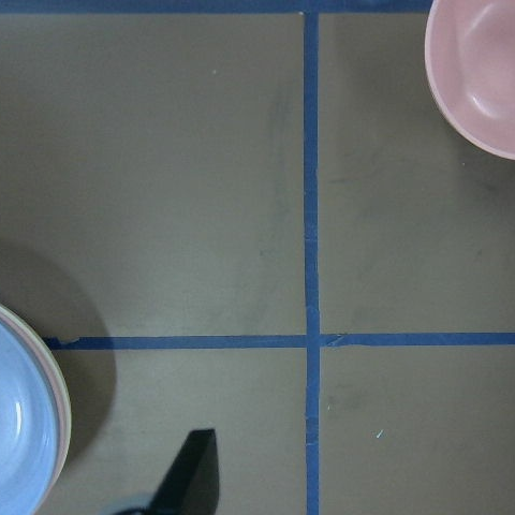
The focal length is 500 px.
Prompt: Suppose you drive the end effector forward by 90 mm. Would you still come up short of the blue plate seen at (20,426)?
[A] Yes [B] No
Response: A

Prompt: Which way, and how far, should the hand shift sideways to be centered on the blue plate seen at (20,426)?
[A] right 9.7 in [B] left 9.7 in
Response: B

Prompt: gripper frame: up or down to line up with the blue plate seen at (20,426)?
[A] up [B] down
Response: B

